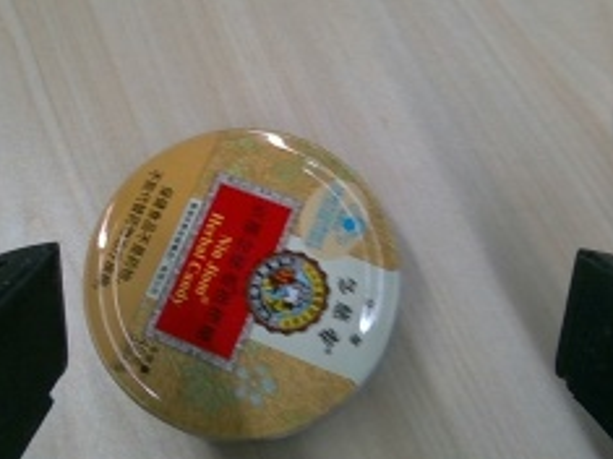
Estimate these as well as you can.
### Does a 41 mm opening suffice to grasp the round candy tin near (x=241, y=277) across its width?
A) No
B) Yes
A)

